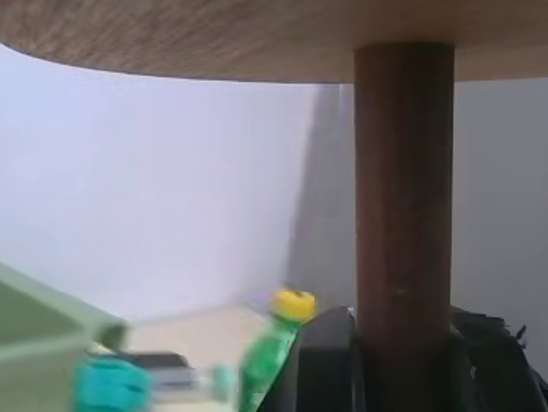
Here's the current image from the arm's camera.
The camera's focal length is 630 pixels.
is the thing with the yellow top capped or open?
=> capped
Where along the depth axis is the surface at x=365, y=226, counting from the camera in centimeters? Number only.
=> 8.0
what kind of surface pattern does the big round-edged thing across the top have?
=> It has a brown, streaky wood-grain look.
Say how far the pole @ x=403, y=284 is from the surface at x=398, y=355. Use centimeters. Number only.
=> 0.9
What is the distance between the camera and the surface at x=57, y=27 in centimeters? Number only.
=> 7.4
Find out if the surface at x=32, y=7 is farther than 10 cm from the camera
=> No.
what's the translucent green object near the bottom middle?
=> a plastic bottle
